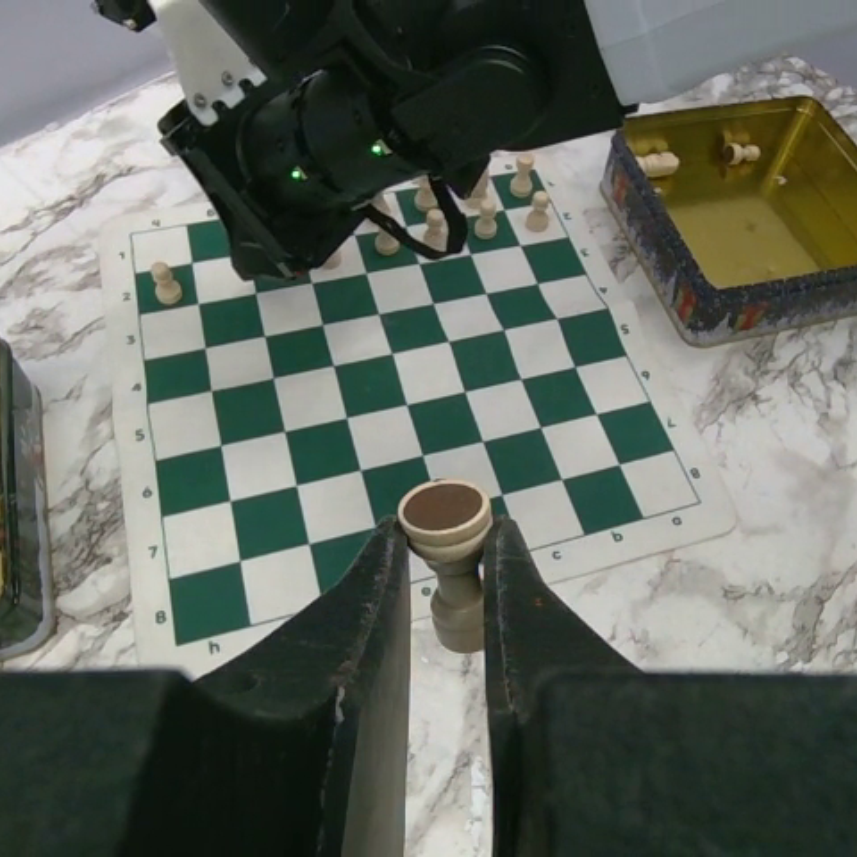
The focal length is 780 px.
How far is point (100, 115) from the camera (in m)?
0.591
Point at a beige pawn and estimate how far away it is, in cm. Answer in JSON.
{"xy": [447, 507], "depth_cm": 13.9}
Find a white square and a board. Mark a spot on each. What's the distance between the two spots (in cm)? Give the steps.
White square: at (200, 531), depth ≈ 42.1 cm
Board: at (390, 374), depth ≈ 48.5 cm
Gap across the image ≈ 13.2 cm
Depth gap = 48.5 - 42.1 = 6.4 cm
Straight-line distance = √(gap across the image² + depth gap²) = √(13.2² + 6.4²) = 14.7 cm
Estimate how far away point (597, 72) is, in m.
0.264
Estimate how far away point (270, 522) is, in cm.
42.7
